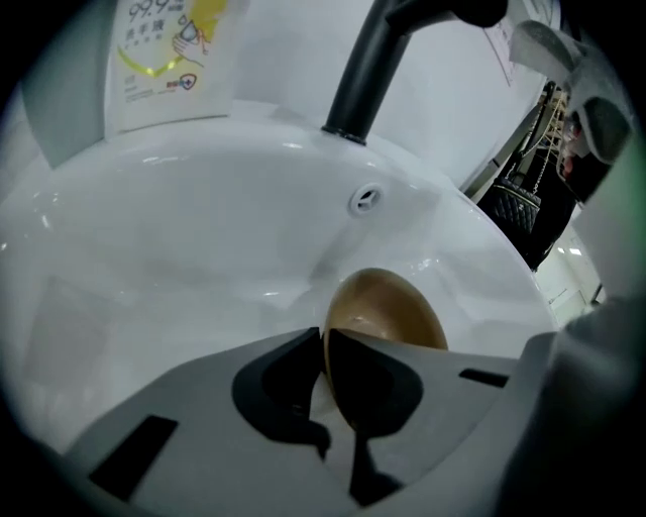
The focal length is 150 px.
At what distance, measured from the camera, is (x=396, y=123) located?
18.9 cm

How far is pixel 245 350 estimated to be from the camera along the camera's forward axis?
63mm

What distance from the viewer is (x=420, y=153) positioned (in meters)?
0.241

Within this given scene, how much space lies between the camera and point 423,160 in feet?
0.825

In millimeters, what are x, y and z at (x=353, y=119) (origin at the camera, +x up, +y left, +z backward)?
(114, -27, -101)

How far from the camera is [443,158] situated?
257mm

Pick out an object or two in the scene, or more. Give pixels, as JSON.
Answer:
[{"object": "black faucet", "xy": [368, 71]}, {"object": "bowl", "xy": [390, 308]}, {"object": "white sink", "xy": [203, 232]}]

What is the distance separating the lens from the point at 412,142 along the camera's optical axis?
0.220 meters

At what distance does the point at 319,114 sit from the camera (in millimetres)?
140

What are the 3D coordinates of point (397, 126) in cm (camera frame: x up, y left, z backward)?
(21.7, -12.7, -19.3)

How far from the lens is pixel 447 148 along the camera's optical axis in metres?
0.239
